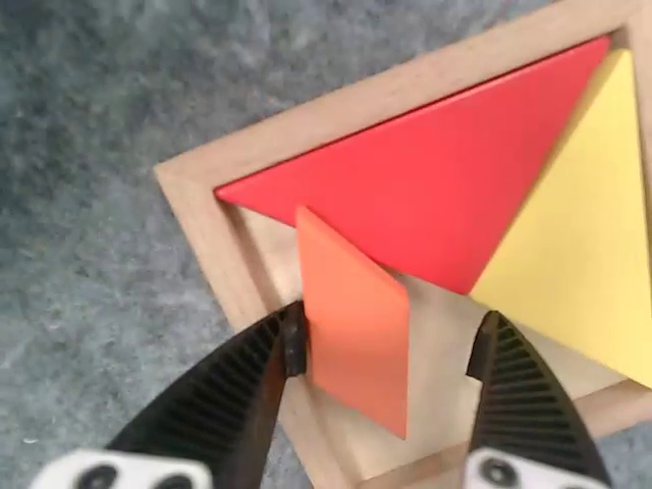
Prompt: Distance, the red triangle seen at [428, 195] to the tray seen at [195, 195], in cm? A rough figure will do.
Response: About 6 centimeters

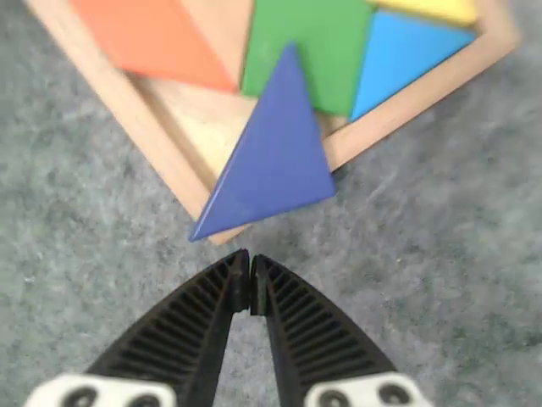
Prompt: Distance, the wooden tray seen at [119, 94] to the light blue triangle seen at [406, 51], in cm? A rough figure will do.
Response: About 9 centimeters

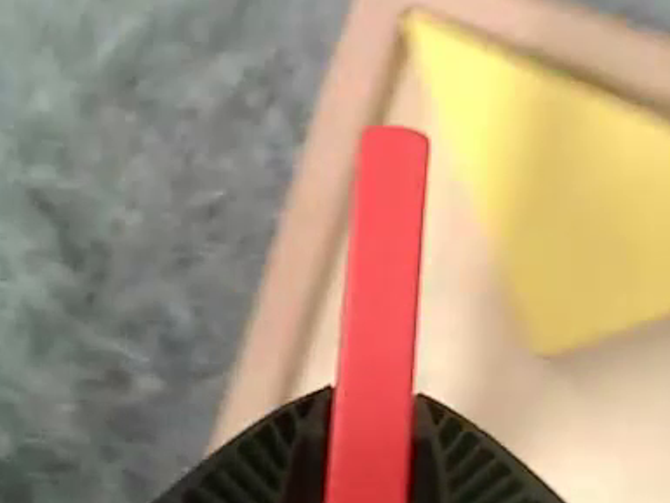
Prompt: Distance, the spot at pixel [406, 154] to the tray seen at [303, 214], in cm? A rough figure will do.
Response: About 6 centimeters

